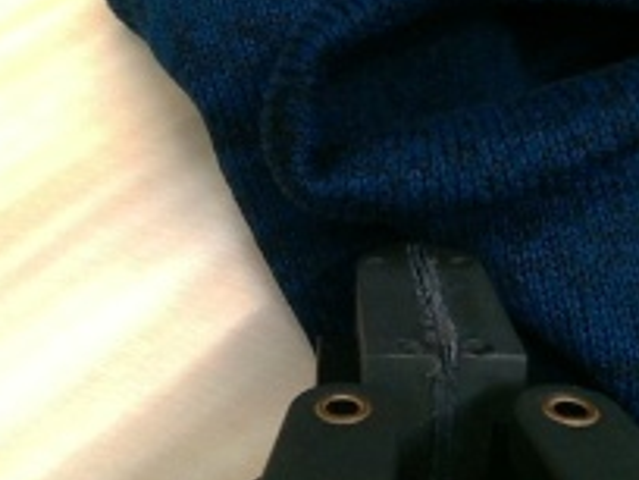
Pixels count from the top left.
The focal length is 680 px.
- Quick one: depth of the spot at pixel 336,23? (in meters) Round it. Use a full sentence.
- Along the camera's viewing axis, the spot at pixel 336,23 is 0.09 meters out.
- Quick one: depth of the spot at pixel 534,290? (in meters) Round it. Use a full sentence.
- Along the camera's viewing axis, the spot at pixel 534,290 is 0.09 meters out.
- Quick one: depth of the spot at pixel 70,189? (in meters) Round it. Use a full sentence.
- Along the camera's viewing axis, the spot at pixel 70,189 is 0.13 meters out.
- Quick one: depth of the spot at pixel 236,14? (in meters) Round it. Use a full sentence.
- Along the camera's viewing axis, the spot at pixel 236,14 is 0.10 meters out.
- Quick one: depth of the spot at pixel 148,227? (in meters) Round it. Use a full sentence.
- Along the camera's viewing axis, the spot at pixel 148,227 is 0.12 meters out.
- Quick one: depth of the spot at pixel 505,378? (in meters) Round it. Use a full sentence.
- Along the camera's viewing axis, the spot at pixel 505,378 is 0.08 meters out.
